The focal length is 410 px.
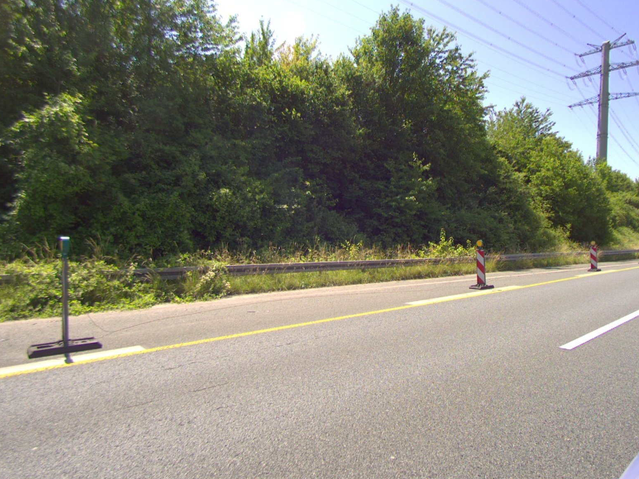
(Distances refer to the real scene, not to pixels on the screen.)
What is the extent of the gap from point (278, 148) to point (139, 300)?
13.1 metres

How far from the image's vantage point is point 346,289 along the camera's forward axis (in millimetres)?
12345

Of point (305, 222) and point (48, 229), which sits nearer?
point (48, 229)

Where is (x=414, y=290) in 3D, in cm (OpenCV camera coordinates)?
(279, 144, 1195)

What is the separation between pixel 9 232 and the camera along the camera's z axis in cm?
1082

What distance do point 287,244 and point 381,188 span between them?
8132mm

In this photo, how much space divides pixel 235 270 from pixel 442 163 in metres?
18.8

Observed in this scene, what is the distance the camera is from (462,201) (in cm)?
2804

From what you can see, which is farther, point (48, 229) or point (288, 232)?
point (288, 232)

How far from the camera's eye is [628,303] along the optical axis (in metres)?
9.27

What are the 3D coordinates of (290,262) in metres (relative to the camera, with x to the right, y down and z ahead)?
(-1.01, 0.77, 14.67)

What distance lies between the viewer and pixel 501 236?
24.1 m

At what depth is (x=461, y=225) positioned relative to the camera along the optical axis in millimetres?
23488

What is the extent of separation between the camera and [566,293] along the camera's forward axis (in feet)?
36.4

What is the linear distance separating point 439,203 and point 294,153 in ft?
27.0

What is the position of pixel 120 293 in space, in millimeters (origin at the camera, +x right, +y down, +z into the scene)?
(-4656, 1211, 9827)

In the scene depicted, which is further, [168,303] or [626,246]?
[626,246]

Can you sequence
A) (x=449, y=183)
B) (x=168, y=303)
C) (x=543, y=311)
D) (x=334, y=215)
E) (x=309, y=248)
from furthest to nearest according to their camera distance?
1. (x=449, y=183)
2. (x=334, y=215)
3. (x=309, y=248)
4. (x=168, y=303)
5. (x=543, y=311)

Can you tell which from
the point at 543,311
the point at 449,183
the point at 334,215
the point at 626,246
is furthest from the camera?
the point at 626,246

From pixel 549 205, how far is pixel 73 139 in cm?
3491

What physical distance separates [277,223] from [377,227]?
8263 mm

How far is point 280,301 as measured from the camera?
9904mm

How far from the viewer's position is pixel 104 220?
40.6 feet
